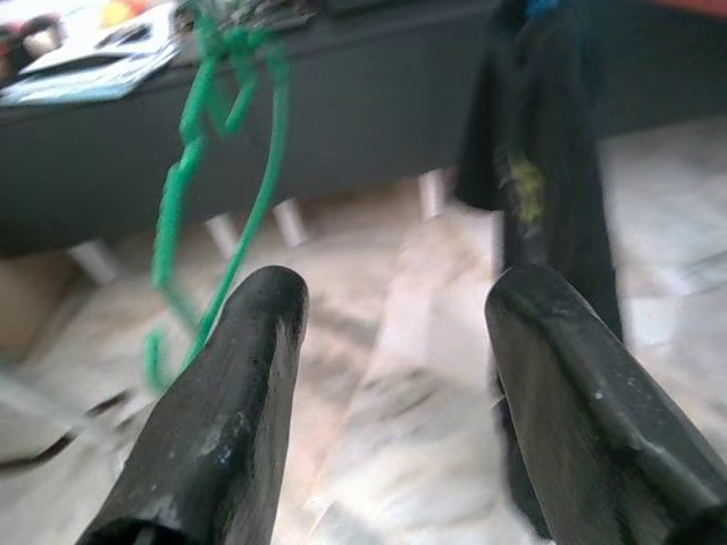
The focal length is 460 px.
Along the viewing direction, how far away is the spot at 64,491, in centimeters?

84.0cm

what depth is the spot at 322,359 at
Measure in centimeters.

96.4cm

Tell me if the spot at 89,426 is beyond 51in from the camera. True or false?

false

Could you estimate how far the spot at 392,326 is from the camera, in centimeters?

99.4cm

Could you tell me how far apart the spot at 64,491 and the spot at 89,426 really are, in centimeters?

12.2cm

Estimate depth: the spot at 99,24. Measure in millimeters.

932mm

